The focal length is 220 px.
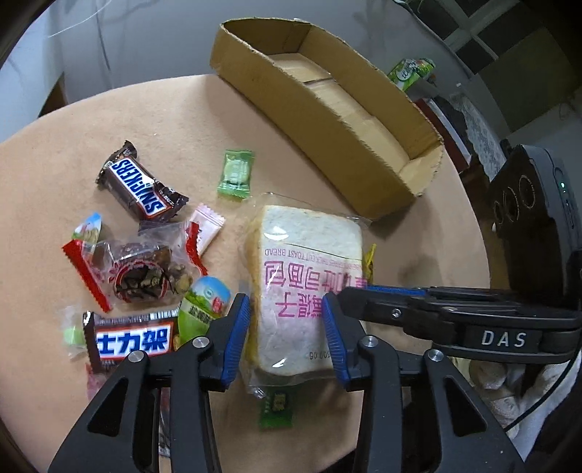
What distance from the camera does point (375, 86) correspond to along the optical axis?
0.754 feet

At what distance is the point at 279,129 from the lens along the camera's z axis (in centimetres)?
19.7

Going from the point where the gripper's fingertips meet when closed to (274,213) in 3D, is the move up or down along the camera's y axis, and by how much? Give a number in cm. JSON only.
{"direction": "up", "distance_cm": 5.1}

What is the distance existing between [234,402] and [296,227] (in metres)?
0.127

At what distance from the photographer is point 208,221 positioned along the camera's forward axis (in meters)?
0.145

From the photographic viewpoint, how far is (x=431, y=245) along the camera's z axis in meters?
0.242

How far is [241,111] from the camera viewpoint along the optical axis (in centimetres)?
18.8

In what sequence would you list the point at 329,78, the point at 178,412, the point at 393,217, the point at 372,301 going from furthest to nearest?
the point at 329,78 > the point at 393,217 > the point at 372,301 > the point at 178,412

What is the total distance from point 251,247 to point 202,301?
43 mm

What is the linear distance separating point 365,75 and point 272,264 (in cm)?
28.4

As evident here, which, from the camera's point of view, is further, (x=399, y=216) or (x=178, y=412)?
(x=399, y=216)

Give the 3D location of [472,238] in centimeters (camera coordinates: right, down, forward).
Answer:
(33.8, -0.6, 30.4)

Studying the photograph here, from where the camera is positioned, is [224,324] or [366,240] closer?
[224,324]

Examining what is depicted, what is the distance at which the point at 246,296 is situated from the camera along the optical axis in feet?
0.367

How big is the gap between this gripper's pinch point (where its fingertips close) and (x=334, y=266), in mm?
36

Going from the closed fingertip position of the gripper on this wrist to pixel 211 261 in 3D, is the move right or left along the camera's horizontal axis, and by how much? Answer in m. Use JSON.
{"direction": "left", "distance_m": 0.051}

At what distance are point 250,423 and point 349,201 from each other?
0.202 metres

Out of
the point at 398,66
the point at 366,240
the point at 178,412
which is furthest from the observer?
the point at 398,66

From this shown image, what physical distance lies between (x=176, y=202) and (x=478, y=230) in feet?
1.637

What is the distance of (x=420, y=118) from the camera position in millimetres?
220

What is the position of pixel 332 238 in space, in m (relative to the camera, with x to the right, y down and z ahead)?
(0.029, -0.002, 0.140)

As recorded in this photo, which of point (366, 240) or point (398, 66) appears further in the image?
point (398, 66)

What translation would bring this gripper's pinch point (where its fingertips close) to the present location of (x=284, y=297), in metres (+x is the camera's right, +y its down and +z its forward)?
(-0.001, -0.005, -0.014)

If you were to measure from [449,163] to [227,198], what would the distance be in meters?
0.431

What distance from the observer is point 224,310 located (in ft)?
0.429

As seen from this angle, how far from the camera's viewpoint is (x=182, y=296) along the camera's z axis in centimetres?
13.0

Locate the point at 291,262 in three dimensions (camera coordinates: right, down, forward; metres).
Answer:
(0.003, 0.011, 0.124)
